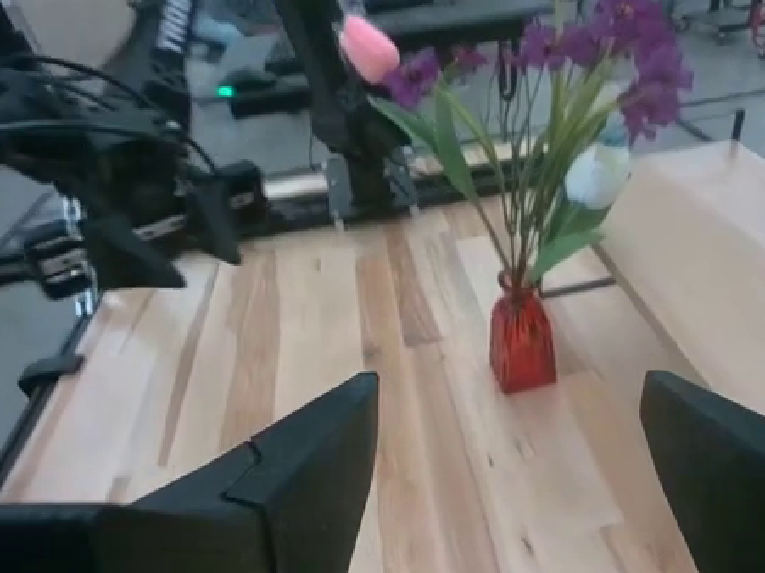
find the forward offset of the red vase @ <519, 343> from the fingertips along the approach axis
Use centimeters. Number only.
34.3
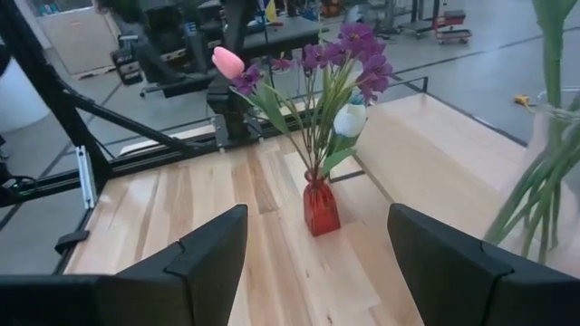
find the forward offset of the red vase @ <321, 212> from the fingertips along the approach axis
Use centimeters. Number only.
33.2
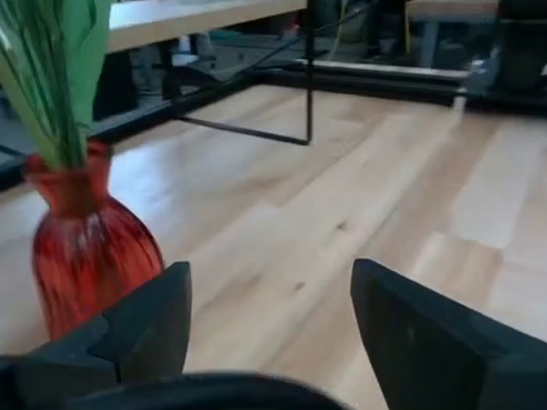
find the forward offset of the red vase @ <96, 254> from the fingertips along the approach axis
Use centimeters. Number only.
6.0
